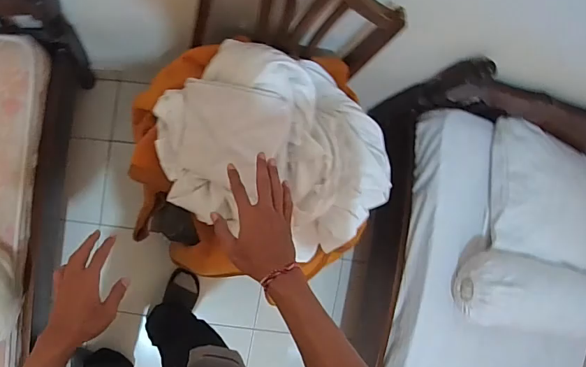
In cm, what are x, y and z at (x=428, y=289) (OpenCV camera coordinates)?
(38.4, 26.0, 111.0)

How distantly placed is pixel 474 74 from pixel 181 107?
2.336 feet

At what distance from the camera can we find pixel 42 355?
42.9 centimetres

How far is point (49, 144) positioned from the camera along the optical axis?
980 mm

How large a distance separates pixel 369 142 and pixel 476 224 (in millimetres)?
433

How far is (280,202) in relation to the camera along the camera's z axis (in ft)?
2.007

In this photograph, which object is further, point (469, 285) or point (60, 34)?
point (469, 285)

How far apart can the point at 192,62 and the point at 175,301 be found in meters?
0.912

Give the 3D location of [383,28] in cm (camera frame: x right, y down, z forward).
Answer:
(20.4, -31.2, 83.2)

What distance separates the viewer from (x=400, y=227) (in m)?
1.242

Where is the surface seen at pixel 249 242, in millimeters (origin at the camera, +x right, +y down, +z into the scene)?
(-58, 79, 574)

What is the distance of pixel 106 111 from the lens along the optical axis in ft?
4.602

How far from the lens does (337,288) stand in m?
1.594

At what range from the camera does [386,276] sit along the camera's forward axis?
1.257 metres

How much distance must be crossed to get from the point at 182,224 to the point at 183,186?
0.122 metres

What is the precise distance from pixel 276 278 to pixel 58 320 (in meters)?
0.291

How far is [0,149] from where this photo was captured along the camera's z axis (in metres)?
0.840

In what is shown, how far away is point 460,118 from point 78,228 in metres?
1.325

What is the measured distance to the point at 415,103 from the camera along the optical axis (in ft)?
4.136
